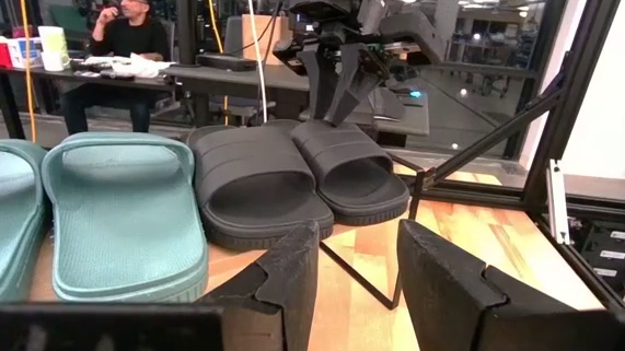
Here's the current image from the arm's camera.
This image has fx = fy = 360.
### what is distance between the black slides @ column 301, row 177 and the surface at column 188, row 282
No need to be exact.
126 mm

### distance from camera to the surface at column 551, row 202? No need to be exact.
621 mm

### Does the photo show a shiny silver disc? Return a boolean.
false

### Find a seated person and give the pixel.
column 122, row 41

